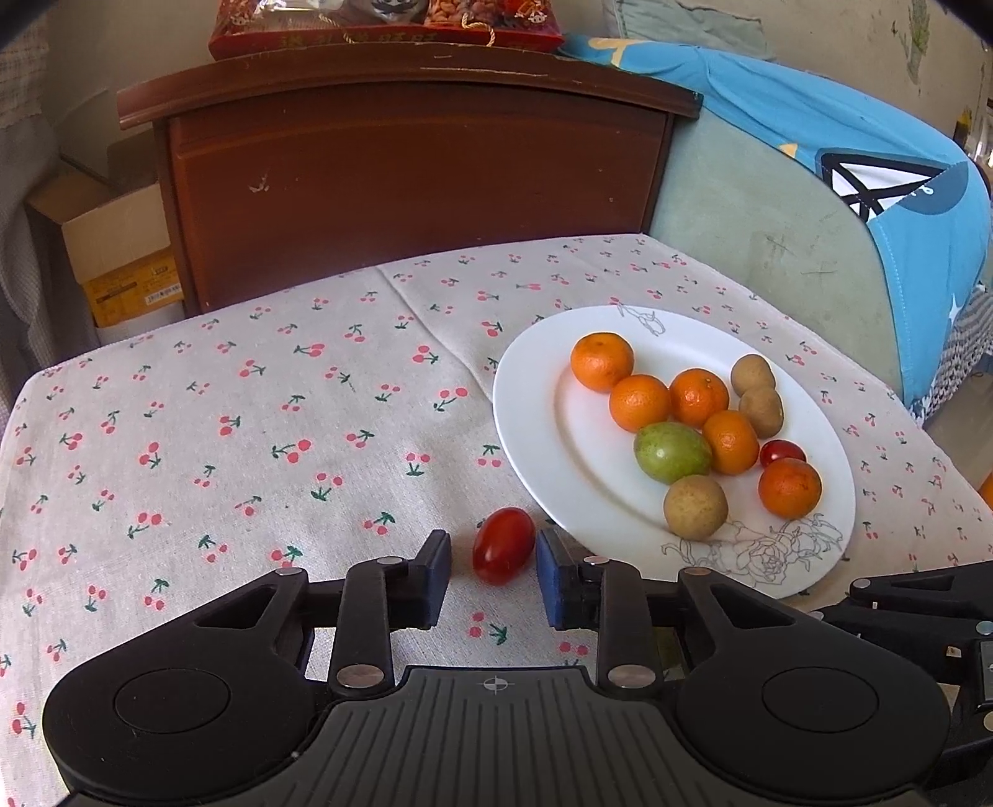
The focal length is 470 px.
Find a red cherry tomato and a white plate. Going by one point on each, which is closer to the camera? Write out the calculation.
Red cherry tomato: pixel (504, 545), depth ≈ 15.9 cm
White plate: pixel (528, 428), depth ≈ 20.4 cm
Depths: 15.9 < 20.4
Closer: red cherry tomato
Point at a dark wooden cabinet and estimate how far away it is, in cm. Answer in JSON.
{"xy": [409, 180], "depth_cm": 30.7}
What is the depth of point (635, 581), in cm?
9.1
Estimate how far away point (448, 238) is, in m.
0.356
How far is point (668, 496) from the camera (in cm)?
17.7
